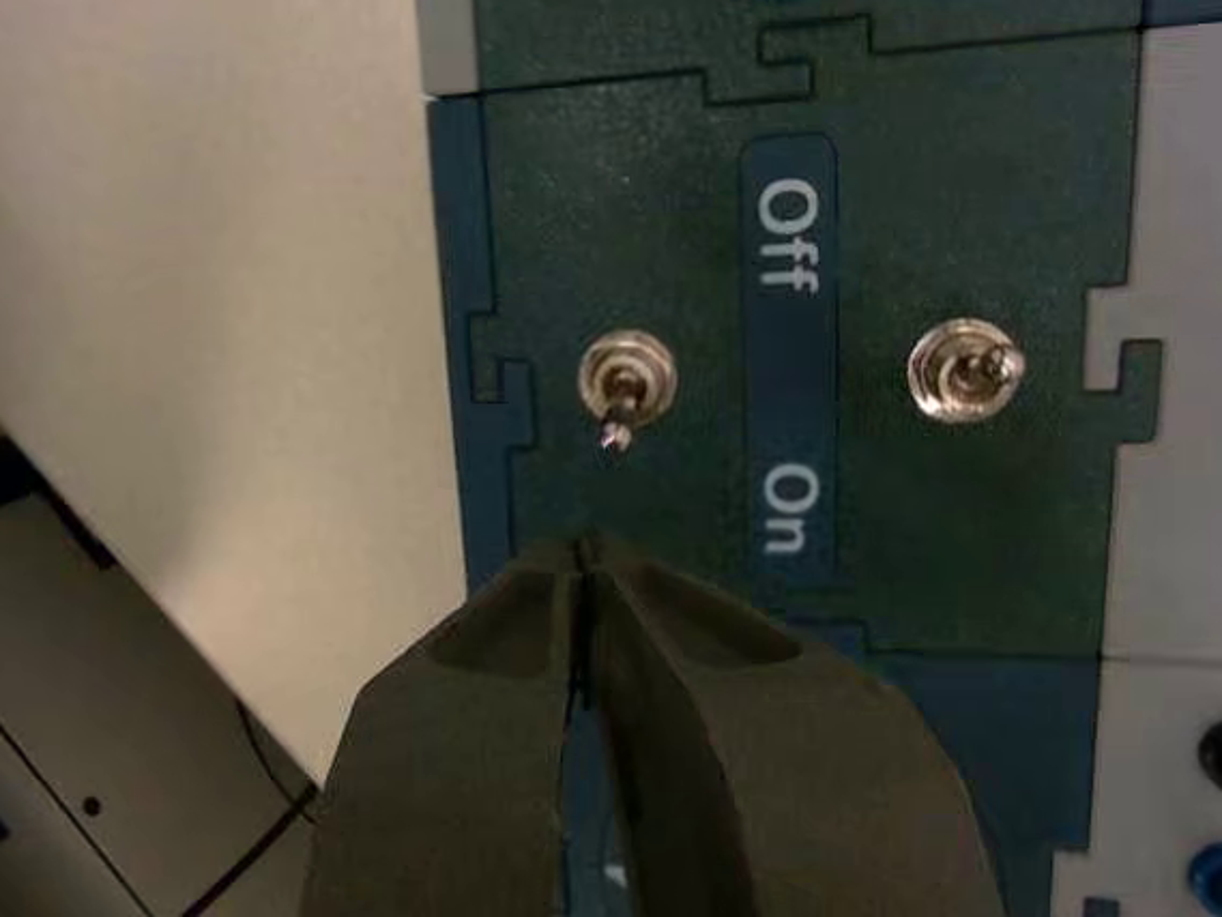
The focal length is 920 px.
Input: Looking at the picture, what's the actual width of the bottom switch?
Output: 1.8 cm
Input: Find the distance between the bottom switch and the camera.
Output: 16.3 cm
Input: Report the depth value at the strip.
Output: 15.8 cm
